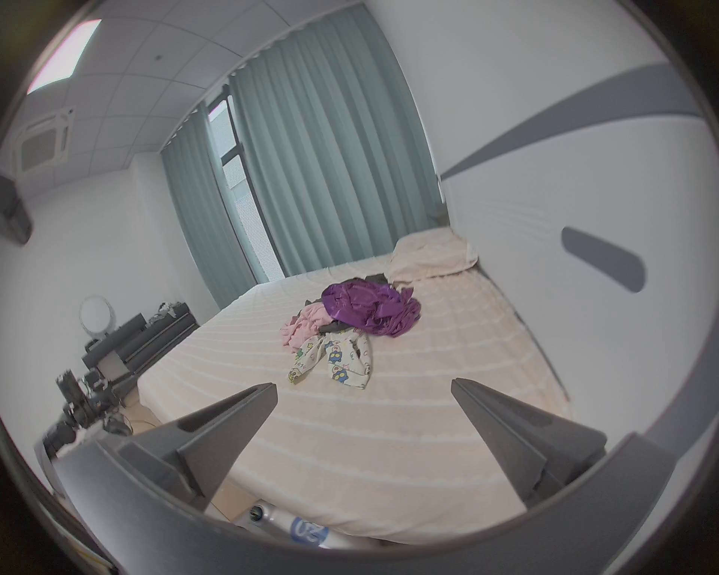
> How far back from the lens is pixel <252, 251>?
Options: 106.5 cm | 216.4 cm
216.4 cm
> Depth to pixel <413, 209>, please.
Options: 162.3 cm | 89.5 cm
162.3 cm
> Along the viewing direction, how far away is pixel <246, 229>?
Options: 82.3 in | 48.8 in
82.3 in
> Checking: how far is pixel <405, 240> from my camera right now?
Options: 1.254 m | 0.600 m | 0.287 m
1.254 m
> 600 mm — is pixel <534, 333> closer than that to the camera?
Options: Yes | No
Yes
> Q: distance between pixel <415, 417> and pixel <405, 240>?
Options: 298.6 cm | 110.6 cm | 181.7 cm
110.6 cm
